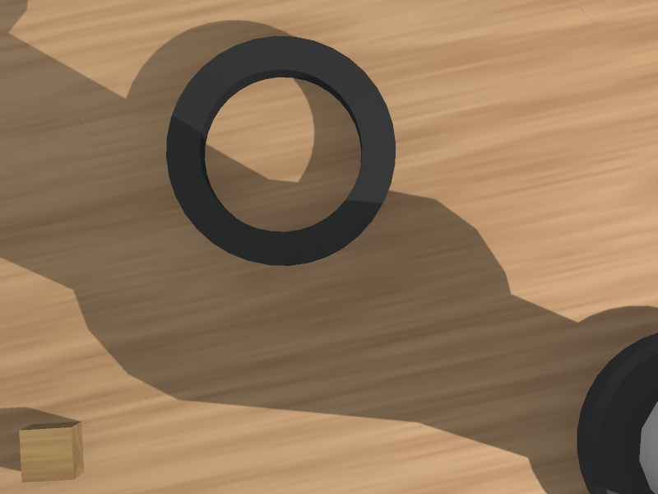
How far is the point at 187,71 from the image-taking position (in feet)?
2.054

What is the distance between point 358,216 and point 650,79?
16.0cm

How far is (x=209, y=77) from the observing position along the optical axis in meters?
0.602

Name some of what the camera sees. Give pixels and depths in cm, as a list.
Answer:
- block (51, 452): 59.8 cm

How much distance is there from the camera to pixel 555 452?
24.44 inches

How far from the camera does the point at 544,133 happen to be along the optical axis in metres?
0.625

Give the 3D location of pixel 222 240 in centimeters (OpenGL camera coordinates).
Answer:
(-5.0, 0.3, -60.0)

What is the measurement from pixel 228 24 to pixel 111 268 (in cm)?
13.2

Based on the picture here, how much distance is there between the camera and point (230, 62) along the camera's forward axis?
0.602 metres

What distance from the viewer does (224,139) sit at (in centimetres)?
62.5

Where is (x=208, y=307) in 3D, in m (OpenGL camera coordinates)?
(-0.058, -0.029, -0.623)

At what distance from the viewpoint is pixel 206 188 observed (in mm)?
600

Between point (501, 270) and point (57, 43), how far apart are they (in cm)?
24.3

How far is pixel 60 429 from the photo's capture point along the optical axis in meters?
0.598
